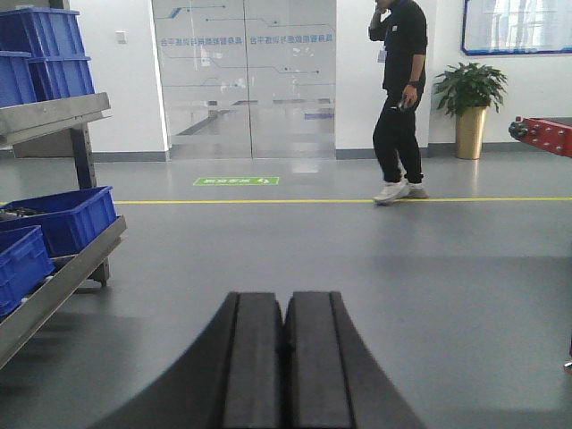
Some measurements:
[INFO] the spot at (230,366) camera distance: 0.09 metres
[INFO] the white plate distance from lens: not visible
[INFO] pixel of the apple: not in this picture
